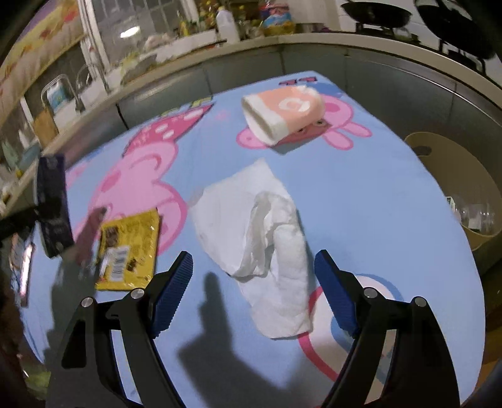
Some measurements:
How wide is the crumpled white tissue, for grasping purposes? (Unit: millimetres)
55 millimetres

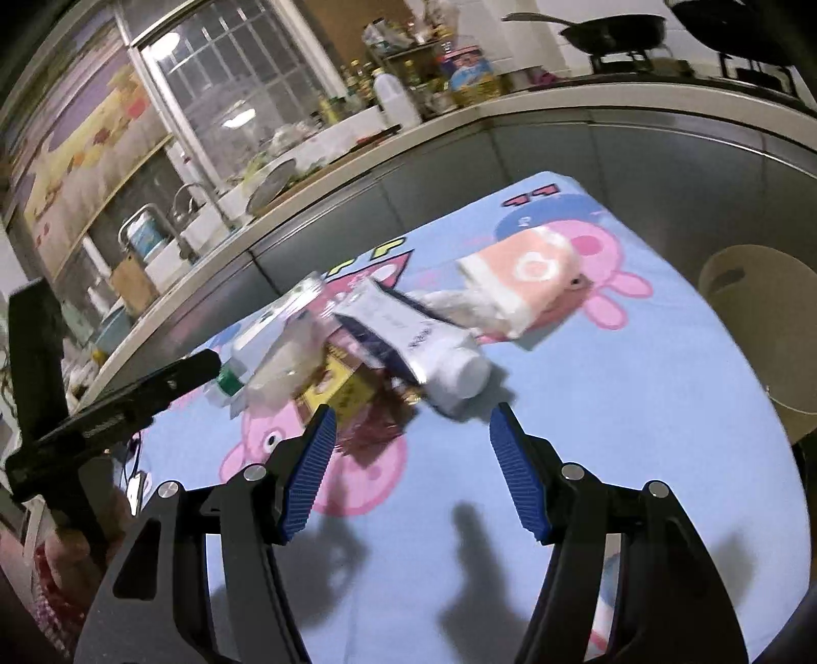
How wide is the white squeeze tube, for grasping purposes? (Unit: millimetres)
49 millimetres

